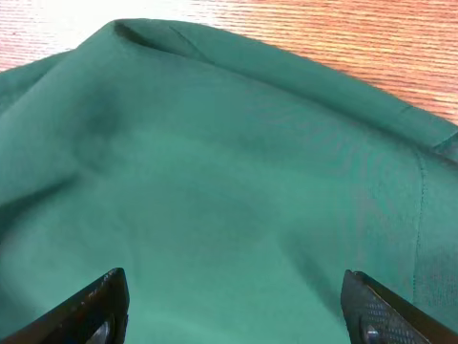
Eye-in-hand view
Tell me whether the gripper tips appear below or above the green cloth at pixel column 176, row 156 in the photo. Below
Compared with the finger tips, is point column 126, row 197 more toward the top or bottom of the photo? Top
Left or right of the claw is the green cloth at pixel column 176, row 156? Left
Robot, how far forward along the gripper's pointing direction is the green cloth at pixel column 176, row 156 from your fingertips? 4.0 in
